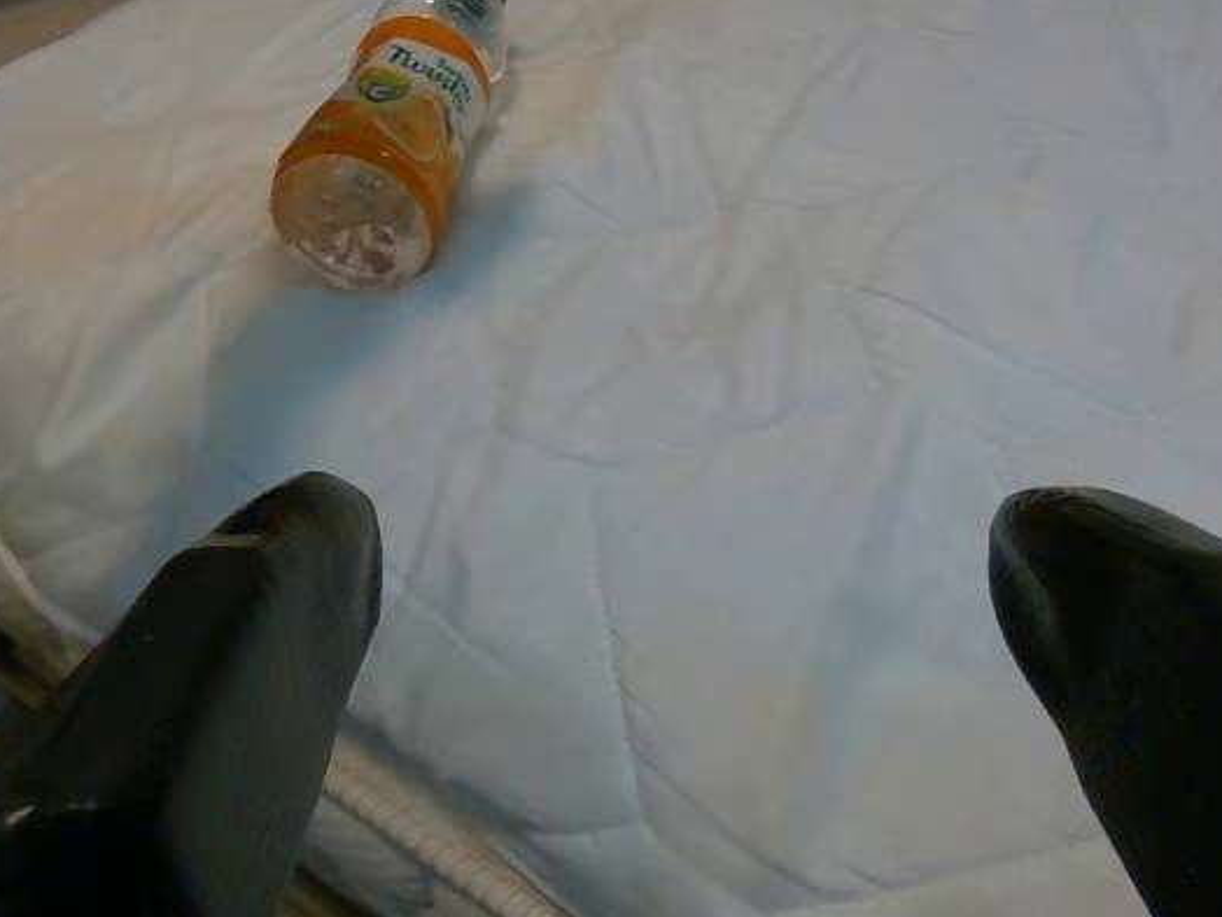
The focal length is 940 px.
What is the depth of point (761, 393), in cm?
28.3
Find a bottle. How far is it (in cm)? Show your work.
Location: (369, 171)
Edge pixels: (335, 94), (469, 143)
Apparent size = sqrt((469 - 335)**2 + (143 - 94)**2) = 143 px
Physical size ~ 5.1 cm
Depth = focal length * physical size / apparent size = 940 * 5.1 / 143 = 33.5 cm
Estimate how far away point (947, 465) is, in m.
0.255
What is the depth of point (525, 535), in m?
0.270
